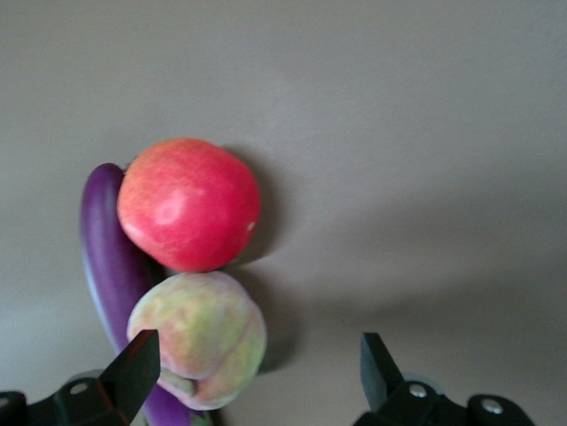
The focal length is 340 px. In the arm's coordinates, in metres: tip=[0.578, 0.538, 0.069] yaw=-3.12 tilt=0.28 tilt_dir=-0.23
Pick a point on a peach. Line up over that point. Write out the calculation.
Peach: pixel (209, 324)
Going straight down, the gripper lands at: (297, 297)
Gap right in the image ~ -0.034 m
Gap up in the image ~ 0.001 m
Image right, in the arm's axes = (cos(yaw), sin(yaw)) = (cos(-3.12), sin(-3.12)) = (-1.000, -0.022)
Image up, in the arm's axes = (-sin(yaw), cos(yaw)) = (0.022, -1.000)
Move = gap right * image right + gap up * image up = -0.034 * (-1.000, -0.022) + 0.001 * (0.022, -1.000) = (0.034, 0.000) m
Goal = tip + move = (0.578, 0.538) + (0.034, 0.000) = (0.612, 0.538) m
Distance to move = sqrt(0.034**2 + 0.000**2) = 0.034 m
Already lined up (within 0.02 m)? 0.034 >= 0.02, so no
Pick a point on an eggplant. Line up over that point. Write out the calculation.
Eggplant: pixel (119, 270)
Going straight down, the gripper lands at: (297, 297)
Gap right in the image ~ -0.110 m
Gap up in the image ~ 0.022 m
Image right, in the arm's axes = (cos(yaw), sin(yaw)) = (cos(-3.12), sin(-3.12)) = (-1.000, -0.022)
Image up, in the arm's axes = (-sin(yaw), cos(yaw)) = (0.022, -1.000)
Move = gap right * image right + gap up * image up = -0.110 * (-1.000, -0.022) + 0.022 * (0.022, -1.000) = (0.110, -0.020) m
Goal = tip + move = (0.578, 0.538) + (0.110, -0.020) = (0.688, 0.518) m
Distance to move = sqrt(0.110**2 + (-0.020)**2) = 0.112 m
Already lined up (within 0.02 m)? 0.112 >= 0.02, so no
